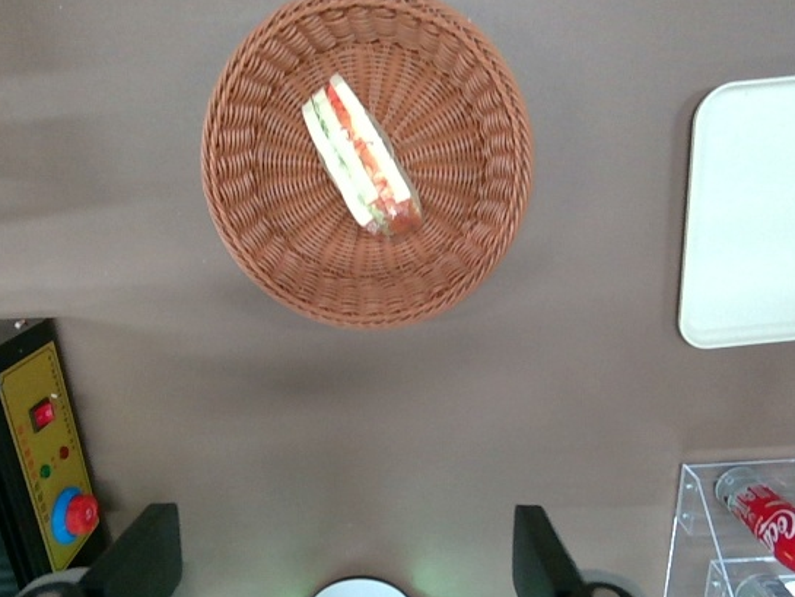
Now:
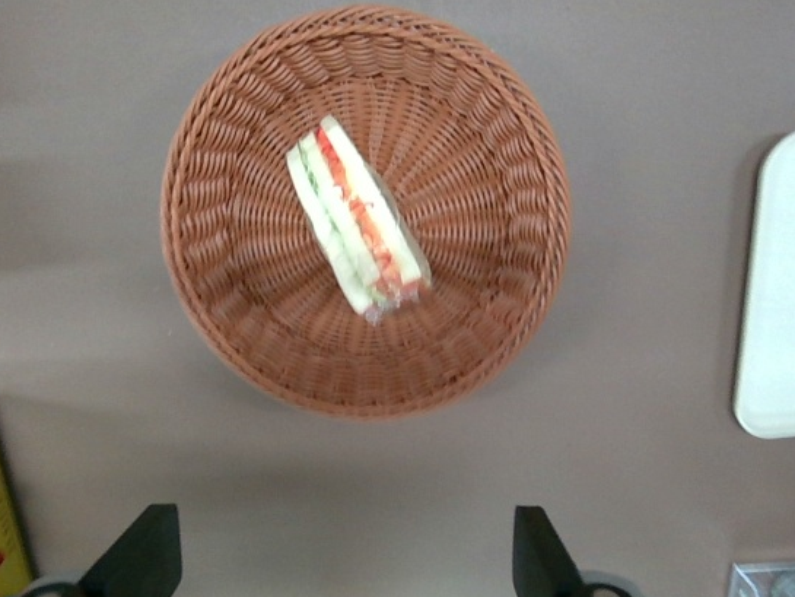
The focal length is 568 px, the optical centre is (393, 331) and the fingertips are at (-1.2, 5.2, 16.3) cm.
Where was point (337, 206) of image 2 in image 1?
[344, 145]
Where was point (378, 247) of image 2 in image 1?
[377, 174]
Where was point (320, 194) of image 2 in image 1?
[330, 137]
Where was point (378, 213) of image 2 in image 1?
[376, 149]
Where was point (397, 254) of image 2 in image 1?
[392, 180]
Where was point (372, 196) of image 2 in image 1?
[372, 136]
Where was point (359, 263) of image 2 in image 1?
[362, 187]
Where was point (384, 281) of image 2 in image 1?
[381, 201]
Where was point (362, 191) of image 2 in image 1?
[364, 133]
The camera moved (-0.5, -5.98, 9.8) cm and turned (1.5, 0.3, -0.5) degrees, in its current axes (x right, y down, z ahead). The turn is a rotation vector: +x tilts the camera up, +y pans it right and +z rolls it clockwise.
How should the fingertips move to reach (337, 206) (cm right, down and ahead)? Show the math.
In image 1: (344, 145)
Lens distortion: small
Corrected for the turn = (344, 145) rotated by (-1.5, -0.3, 0.5) degrees = (343, 161)
Disparity in y = 161 - 206 = -45 px
Pixels from centre = 161 - 331 = -170 px
Depth = (focal length · move down - pixels from centre · move ahead) / disparity = (568 · (-5.98) - (-170) · 9.8) / (-45) = (-3396.64 - (-1666)) / (-45) = -1730.64 / (-45) = 38.5 cm
Right of the camera = (x - centre x) · depth / focal length = (337 - 393) · 38.5 / 568 = -3.8 cm
Down from the camera = (y - centre y) · depth / focal length = (206 - 331) · 38.5 / 568 = -8.5 cm
Offset = (right, down, depth) - fingertips = (-3.8, -8.5, 38.5) - (-1.2, 5.2, 16.3) = (-2.6, -13.7, 22.2) cm
Would closing now pinch that exact spot? no
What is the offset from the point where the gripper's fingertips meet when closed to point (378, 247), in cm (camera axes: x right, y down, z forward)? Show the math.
In image 1: (377, 174)
Lens distortion: small
Corrected for the turn = (377, 174) rotated by (-1.5, -0.3, 0.5) degrees = (375, 190)
Disparity in y = 190 - 247 = -57 px
Pixels from centre = 190 - 331 = -141 px
Depth = (focal length · move down - pixels from centre · move ahead) / disparity = (568 · (-5.98) - (-141) · 9.8) / (-57) = (-3396.64 - (-1381.8)) / (-57) = -2014.84 / (-57) = 35.3 cm
Right of the camera = (x - centre x) · depth / focal length = (378 - 393) · 35.3 / 568 = -0.9 cm
Down from the camera = (y - centre y) · depth / focal length = (247 - 331) · 35.3 / 568 = -5.2 cm
Offset = (right, down, depth) - fingertips = (-0.9, -5.2, 35.3) - (-1.2, 5.2, 16.3) = (0.3, -10.4, 19.0) cm
Would closing now pinch that exact spot? no
